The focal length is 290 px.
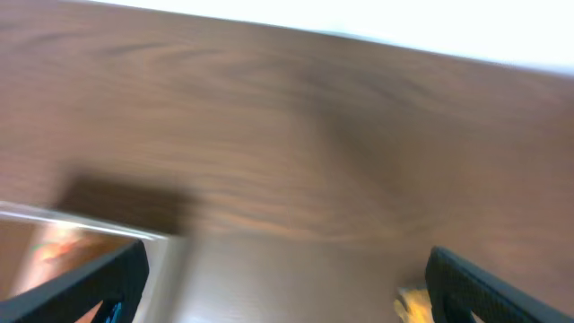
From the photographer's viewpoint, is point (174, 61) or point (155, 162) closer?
point (155, 162)

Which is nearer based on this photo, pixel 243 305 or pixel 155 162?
pixel 243 305

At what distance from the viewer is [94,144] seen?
0.42 m

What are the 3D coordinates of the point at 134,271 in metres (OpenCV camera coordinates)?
(-0.046, 0.034, 0.089)

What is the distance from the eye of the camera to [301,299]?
38.8 cm

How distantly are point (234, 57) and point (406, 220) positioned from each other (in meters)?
0.37

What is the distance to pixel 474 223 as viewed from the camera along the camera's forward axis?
0.43 meters

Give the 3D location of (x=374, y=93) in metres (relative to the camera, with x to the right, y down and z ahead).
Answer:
(0.149, -0.110, 0.479)

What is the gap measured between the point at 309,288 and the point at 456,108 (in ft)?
1.23

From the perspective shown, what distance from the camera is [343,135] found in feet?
1.50

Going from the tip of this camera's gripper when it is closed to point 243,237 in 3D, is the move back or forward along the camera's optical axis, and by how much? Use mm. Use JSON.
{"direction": "forward", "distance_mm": 309}

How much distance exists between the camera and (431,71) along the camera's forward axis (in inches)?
19.67

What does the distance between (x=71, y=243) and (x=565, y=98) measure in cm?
80.6

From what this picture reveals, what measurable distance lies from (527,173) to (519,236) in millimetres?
104

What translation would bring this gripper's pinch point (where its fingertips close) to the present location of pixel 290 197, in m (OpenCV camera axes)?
(0.009, 0.020, 0.328)

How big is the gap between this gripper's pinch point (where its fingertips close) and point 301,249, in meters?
0.32

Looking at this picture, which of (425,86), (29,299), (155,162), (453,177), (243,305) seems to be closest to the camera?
(29,299)

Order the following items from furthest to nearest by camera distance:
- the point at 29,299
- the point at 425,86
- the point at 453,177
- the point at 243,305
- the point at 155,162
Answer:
the point at 425,86
the point at 453,177
the point at 155,162
the point at 243,305
the point at 29,299

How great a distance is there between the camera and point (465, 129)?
1.557 feet

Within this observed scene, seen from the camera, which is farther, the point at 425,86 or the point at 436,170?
the point at 425,86

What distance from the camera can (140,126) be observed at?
1.427 ft

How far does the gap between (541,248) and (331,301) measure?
1.076ft

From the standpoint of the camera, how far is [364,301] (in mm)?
393

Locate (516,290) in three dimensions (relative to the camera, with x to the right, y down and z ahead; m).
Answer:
(0.053, 0.030, 0.066)

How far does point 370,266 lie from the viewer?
0.41 meters

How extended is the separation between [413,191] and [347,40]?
27.6 centimetres

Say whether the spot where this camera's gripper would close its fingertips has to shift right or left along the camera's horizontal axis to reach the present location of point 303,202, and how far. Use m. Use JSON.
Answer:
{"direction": "right", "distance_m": 0.028}
